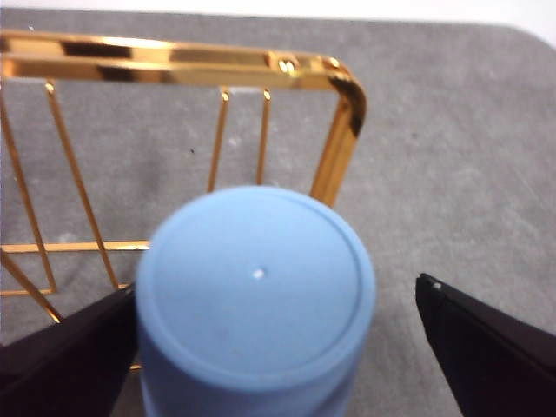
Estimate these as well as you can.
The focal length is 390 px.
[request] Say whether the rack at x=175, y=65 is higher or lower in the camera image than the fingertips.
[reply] In the camera image, the rack at x=175, y=65 appears higher than the fingertips.
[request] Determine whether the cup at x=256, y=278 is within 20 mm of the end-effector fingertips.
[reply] no
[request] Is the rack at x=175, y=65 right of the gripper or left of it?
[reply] Left, I think.
